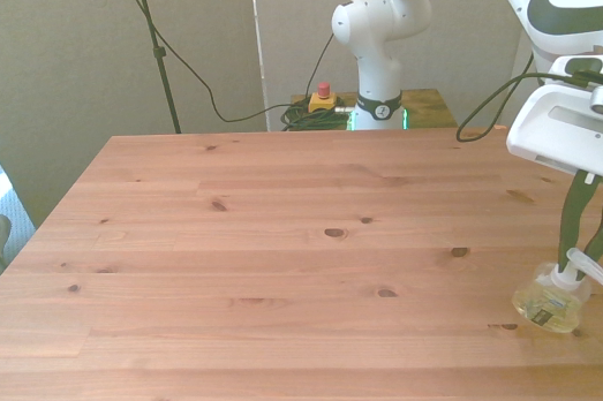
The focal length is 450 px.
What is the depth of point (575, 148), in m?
0.442
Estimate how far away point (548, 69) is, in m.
0.545
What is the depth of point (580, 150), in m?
0.440
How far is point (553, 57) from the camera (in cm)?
51.2
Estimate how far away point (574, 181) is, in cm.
44.1
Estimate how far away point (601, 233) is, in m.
0.421
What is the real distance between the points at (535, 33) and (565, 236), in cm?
22.5
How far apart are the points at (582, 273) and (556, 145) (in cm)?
12.3
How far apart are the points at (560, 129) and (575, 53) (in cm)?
10.2
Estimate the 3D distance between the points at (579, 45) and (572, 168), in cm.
13.2
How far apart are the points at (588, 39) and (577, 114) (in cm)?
8.4
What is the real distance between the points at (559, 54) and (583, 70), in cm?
6.4
